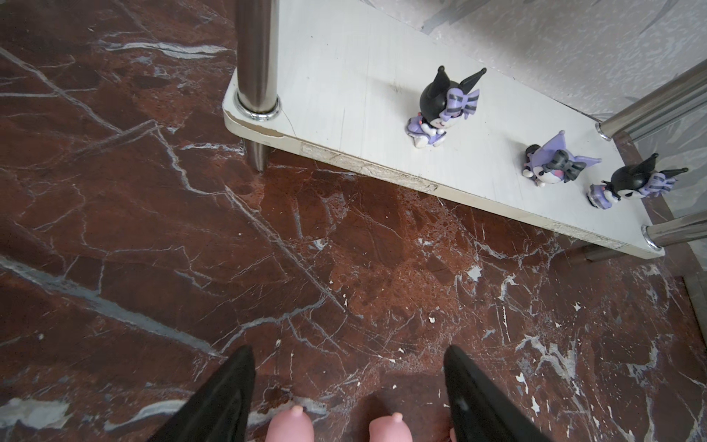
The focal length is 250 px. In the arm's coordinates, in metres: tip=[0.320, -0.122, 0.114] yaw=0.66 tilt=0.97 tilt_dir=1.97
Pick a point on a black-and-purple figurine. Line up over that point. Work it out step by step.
Black-and-purple figurine: pixel (637, 181)
Where the gripper would land: (299, 358)
Error right in the image ≈ 0.293 m
Error up in the image ≈ 0.138 m
Image right, in the arm's axes = (cos(yaw), sin(yaw)) = (cos(0.66), sin(0.66)) = (0.790, 0.613)
Image up, in the arm's axes = (-sin(yaw), cos(yaw)) = (-0.613, 0.790)
Move = error right × image right + error up × image up = 0.293 × (0.790, 0.613) + 0.138 × (-0.613, 0.790) = (0.147, 0.289) m
Target = tip + move = (0.320, -0.122) + (0.147, 0.289) = (0.467, 0.167) m
Length of the move = √(0.147² + 0.289²) = 0.324 m
Lined up before the move (within 0.02 m)? 0.324 ≥ 0.02, so no
